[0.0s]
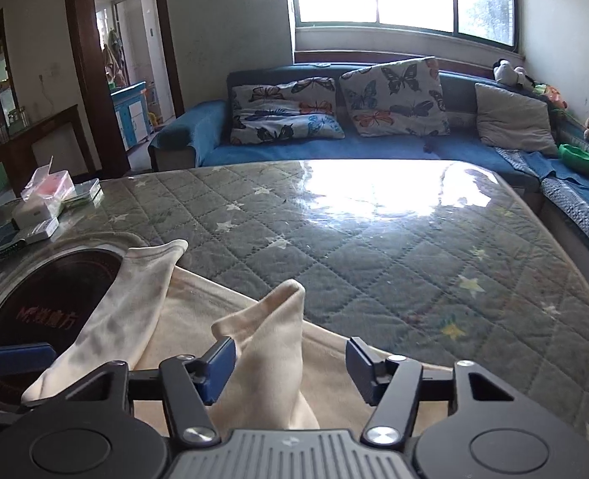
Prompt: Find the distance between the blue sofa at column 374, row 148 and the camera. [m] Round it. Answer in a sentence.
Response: The scene depth at the blue sofa at column 374, row 148 is 1.44 m.

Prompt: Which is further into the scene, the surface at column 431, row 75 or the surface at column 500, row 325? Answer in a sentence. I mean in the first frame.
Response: Given the surface at column 431, row 75 and the surface at column 500, row 325, the farther one from the lens is the surface at column 431, row 75.

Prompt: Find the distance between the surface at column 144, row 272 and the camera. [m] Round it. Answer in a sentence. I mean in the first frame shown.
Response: The distance from the camera to the surface at column 144, row 272 is 0.28 m.

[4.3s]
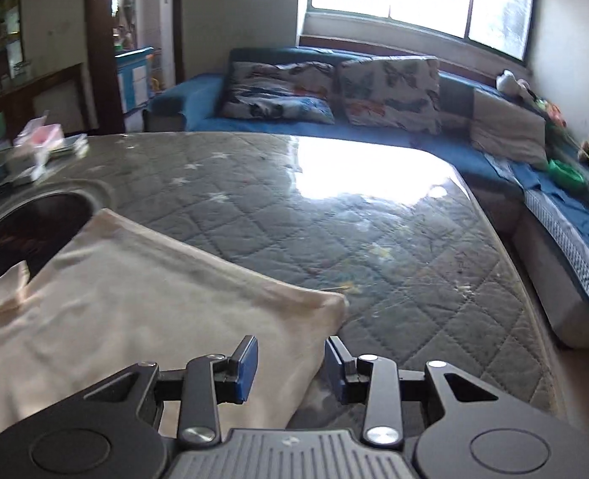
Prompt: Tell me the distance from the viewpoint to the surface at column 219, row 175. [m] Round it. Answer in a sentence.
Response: Relative to the camera, the surface at column 219, row 175 sits at a depth of 0.40 m.

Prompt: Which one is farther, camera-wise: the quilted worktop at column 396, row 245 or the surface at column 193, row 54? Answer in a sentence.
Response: Comparing how far the quilted worktop at column 396, row 245 and the surface at column 193, row 54 are from the camera, the farther is the surface at column 193, row 54.

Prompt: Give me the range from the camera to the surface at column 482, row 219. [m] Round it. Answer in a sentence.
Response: The surface at column 482, row 219 sits 0.36 m from the camera.

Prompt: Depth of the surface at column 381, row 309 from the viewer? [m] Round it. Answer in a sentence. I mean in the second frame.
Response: The distance from the camera to the surface at column 381, row 309 is 0.24 m.

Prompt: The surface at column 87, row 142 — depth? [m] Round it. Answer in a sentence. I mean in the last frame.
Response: From the lens, the surface at column 87, row 142 is about 0.52 m away.

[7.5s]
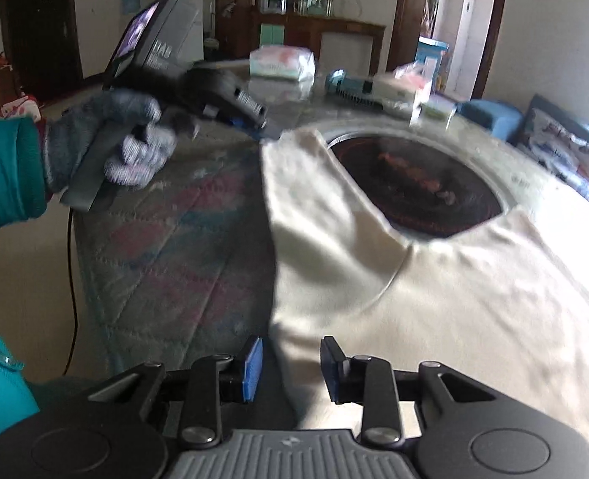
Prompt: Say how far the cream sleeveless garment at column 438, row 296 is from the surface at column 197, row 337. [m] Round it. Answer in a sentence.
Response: The vector from the cream sleeveless garment at column 438, row 296 to the surface at column 197, row 337 has a length of 0.16 m.

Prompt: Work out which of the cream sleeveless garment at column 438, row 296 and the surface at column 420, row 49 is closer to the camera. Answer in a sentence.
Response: Comparing the cream sleeveless garment at column 438, row 296 and the surface at column 420, row 49, the smaller distance from the camera belongs to the cream sleeveless garment at column 438, row 296.

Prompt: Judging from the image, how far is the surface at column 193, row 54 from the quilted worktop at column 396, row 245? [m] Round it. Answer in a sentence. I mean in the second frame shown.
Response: Taking depth into account, the surface at column 193, row 54 and the quilted worktop at column 396, row 245 are 2.13 m apart.

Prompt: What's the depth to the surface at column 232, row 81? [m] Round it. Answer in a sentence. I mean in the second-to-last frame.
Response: In camera coordinates, the surface at column 232, row 81 has a depth of 1.68 m.

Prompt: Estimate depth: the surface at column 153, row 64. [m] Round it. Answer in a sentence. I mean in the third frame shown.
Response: The surface at column 153, row 64 lies at roughly 0.20 m from the camera.

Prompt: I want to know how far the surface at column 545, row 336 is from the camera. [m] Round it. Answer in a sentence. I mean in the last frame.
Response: The photo places the surface at column 545, row 336 at a depth of 0.18 m.

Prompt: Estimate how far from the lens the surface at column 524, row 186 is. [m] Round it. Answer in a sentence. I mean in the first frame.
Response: From the lens, the surface at column 524, row 186 is about 1.21 m away.

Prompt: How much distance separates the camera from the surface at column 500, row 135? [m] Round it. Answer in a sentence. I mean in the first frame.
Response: The camera is separated from the surface at column 500, row 135 by 1.50 m.

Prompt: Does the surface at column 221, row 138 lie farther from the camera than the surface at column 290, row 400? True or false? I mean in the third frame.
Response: True

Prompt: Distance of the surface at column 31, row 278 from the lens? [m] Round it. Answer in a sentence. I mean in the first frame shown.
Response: Measured from the camera, the surface at column 31, row 278 is 0.31 m away.

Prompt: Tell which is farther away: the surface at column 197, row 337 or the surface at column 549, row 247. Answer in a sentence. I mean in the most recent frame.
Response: Of the pair the surface at column 197, row 337 and the surface at column 549, row 247, the one farther out is the surface at column 549, row 247.

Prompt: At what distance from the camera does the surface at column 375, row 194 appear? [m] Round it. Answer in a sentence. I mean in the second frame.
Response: The depth of the surface at column 375, row 194 is 0.38 m.

